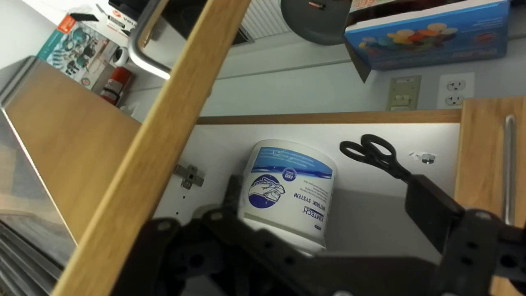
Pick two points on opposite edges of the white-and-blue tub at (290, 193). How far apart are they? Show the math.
Physical size ≈ 14.1 cm
Edge pixels: (281, 229), (294, 142)
Size in pixels = sqrt((294 - 281)^2 + (229 - 142)^2) = 88 px
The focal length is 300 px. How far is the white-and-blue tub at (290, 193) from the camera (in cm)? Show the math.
Distance from the camera = focal length * physical size / size in pixels = 300 * 14.1 / 88 = 48.1 cm
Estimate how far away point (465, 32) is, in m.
0.583
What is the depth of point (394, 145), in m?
0.391
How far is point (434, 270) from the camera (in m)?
0.081
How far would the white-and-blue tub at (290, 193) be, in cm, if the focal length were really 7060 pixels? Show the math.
Distance from the camera = focal length * physical size / size in pixels = 7060 * 14.1 / 88 = 1131.2 cm
